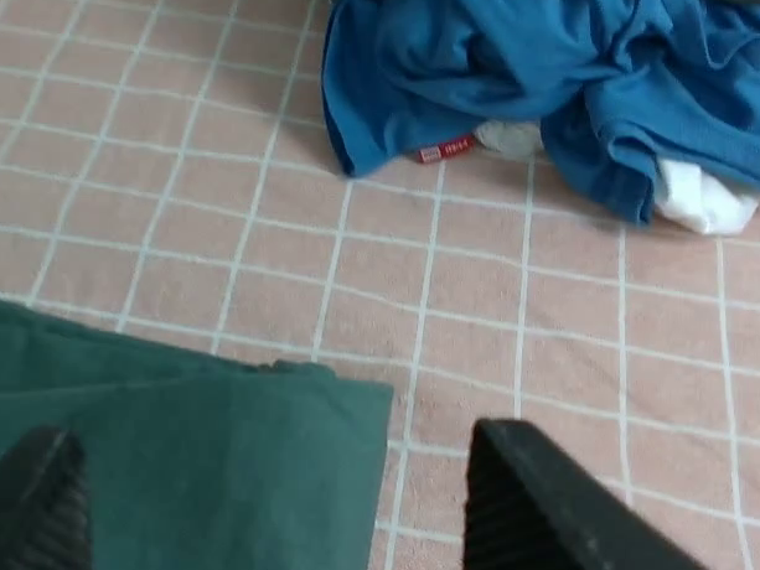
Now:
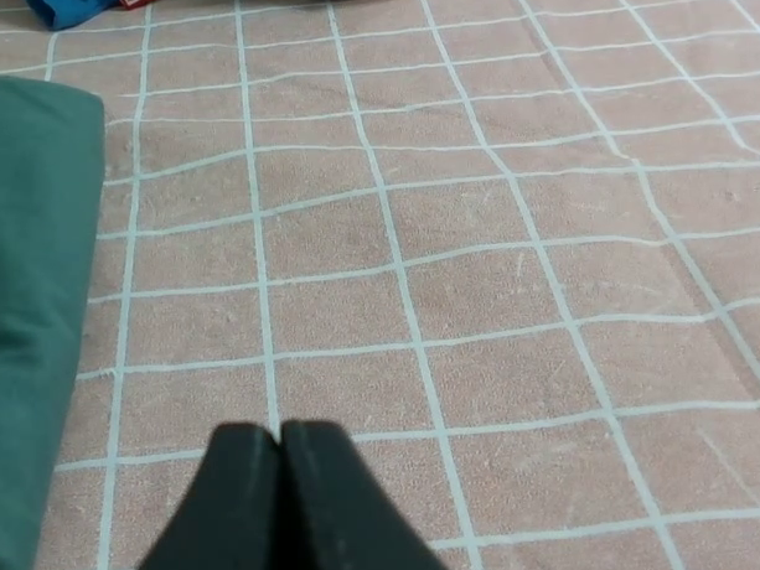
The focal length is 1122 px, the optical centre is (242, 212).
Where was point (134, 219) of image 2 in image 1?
[398, 507]
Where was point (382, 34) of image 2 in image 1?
[669, 293]
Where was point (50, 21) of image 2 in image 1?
[348, 169]
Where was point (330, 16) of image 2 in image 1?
[620, 246]
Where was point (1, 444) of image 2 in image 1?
out of view
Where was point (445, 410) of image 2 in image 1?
out of view
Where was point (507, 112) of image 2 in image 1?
out of view
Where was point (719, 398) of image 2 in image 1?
out of view
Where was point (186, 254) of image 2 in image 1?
out of view
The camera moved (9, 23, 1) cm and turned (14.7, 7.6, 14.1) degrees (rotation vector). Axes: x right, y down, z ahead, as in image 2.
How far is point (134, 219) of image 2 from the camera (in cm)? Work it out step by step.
Same point in image 1: (398, 507)
Lens distortion: small
With the camera's turn undone = (398, 507) rotated by (-14.7, -7.6, -14.1) degrees = (368, 800)
Disparity in y = 800 - 219 = 581 px
Pixels from centre = 800 - 212 = 588 px
Depth = (focal length * move down - pixels from centre * move ahead) / disparity = (1122 * 23 - 588 * 1) / 581 = (25806 - 588) / 581 = 25218 / 581 = 43.4 cm
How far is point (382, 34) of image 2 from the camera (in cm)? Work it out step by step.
Same point in image 1: (669, 293)
Lens distortion: small
With the camera's turn undone = (669, 293) rotated by (-14.7, -7.6, -14.1) degrees = (562, 491)
Disparity in y = 491 - 34 = 457 px
Pixels from centre = 491 - 212 = 279 px
Depth = (focal length * move down - pixels from centre * move ahead) / disparity = (1122 * 23 - 279 * 1) / 457 = (25806 - 279) / 457 = 25527 / 457 = 55.9 cm
